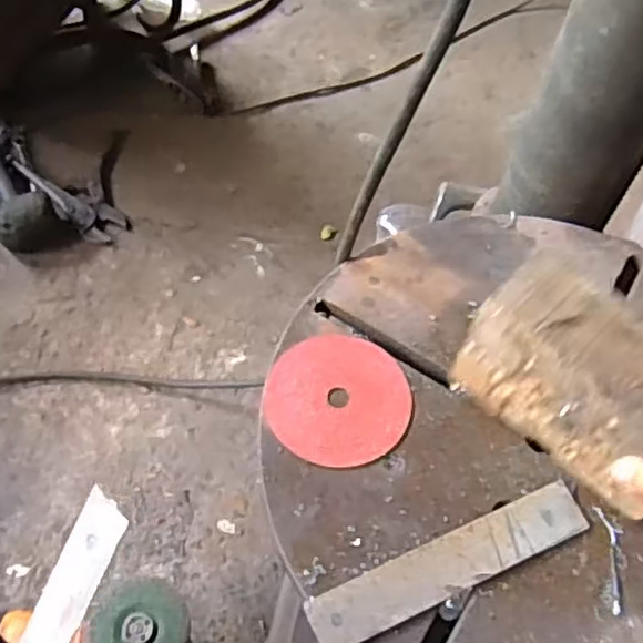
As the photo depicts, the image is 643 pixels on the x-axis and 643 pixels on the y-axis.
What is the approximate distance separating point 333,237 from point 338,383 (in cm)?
61.3

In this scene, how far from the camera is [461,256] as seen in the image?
60.0 cm

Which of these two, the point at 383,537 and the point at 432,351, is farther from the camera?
the point at 432,351

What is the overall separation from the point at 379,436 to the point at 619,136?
0.942ft

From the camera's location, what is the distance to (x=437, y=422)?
1.698 ft

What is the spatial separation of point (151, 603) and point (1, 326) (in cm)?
47.3

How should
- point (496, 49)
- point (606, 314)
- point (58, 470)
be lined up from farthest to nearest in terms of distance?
point (496, 49), point (58, 470), point (606, 314)

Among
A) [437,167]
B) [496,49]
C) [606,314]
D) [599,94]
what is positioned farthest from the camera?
[496,49]

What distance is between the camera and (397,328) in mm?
560

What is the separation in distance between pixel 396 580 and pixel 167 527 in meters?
0.48

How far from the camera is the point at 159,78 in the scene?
1.25 m

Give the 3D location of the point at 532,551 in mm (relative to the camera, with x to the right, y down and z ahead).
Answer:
(136, 148, 472)

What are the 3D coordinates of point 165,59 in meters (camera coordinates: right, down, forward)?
(-0.267, -0.449, 1.270)

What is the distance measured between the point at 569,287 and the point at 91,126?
0.94 metres

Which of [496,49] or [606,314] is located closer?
[606,314]

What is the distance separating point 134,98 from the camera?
4.020 ft

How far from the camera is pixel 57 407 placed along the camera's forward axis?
949 millimetres

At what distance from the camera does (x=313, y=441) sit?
503 mm

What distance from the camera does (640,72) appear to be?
1.659 feet

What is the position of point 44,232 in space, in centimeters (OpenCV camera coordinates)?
(-39.5, -12.8, 105.9)

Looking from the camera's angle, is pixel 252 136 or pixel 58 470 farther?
pixel 252 136

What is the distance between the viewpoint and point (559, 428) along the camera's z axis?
47.5 centimetres

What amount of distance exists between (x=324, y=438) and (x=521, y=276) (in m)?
0.17
